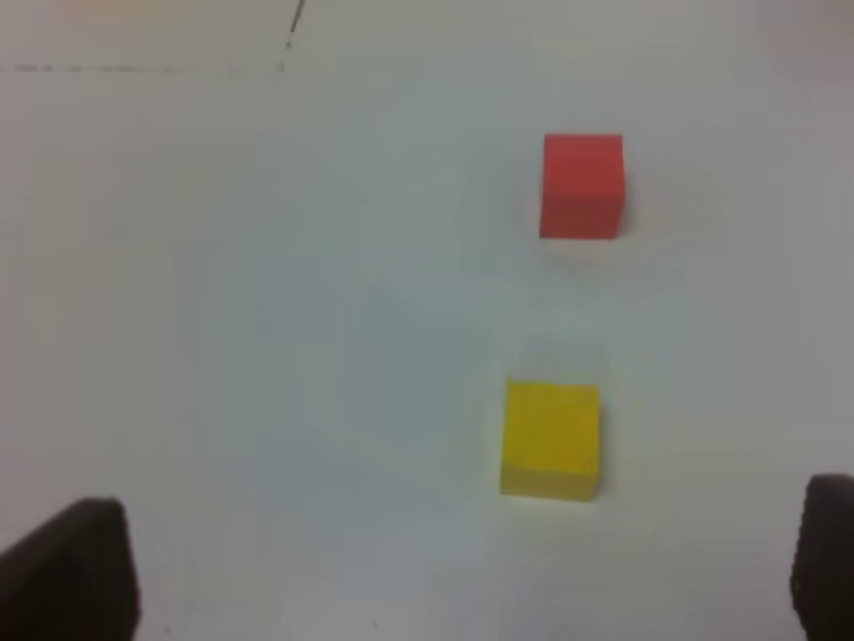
Looking at the picture, what's the actual width of the loose red cube located at x=583, y=184 (millimeters)? 41
